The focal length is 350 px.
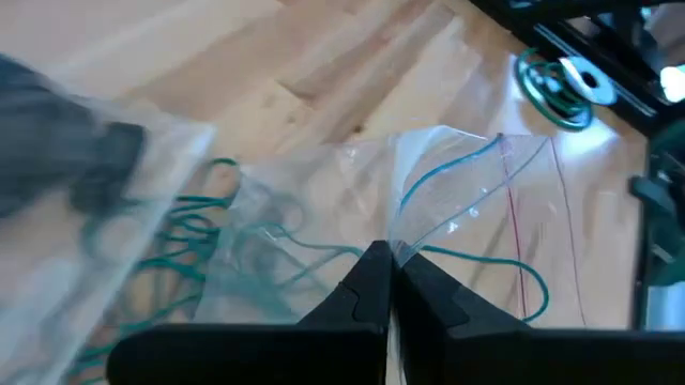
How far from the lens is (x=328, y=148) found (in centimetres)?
27.0

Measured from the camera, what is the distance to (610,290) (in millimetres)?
298

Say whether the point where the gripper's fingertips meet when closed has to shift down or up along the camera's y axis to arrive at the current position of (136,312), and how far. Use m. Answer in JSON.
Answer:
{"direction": "down", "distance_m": 0.043}

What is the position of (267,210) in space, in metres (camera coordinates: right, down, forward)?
(-0.055, 0.010, 0.241)

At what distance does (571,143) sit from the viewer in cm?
37.4

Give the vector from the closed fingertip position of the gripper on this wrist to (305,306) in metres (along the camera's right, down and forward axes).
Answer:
(-0.036, 0.051, 0.109)

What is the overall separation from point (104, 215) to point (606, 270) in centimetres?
39.0

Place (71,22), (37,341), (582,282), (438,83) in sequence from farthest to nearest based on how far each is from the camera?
(438,83)
(582,282)
(71,22)
(37,341)

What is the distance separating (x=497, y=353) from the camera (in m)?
0.04

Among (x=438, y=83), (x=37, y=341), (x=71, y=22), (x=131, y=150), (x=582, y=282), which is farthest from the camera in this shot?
(x=438, y=83)

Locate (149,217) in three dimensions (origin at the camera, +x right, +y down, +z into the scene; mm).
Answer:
(-113, 13, 197)

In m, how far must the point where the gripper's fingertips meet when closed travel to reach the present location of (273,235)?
0.14

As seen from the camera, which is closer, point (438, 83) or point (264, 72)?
point (264, 72)

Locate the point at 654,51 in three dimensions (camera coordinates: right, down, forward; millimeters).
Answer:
(418, -195, 465)

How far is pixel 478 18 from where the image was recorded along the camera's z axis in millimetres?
427

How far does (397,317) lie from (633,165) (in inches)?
17.74

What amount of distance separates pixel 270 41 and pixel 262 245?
0.18 metres

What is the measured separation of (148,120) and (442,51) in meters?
0.30

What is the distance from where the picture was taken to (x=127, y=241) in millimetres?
190

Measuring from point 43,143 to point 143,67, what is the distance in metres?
0.10

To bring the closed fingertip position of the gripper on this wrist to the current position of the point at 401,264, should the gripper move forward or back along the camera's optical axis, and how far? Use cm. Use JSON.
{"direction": "back", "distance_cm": 2.5}

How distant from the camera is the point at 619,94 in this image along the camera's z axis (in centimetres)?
41.8

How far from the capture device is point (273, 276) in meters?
0.22

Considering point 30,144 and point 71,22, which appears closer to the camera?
point 30,144

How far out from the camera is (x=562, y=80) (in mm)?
395

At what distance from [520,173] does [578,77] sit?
153mm

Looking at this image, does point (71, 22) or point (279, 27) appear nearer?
point (71, 22)
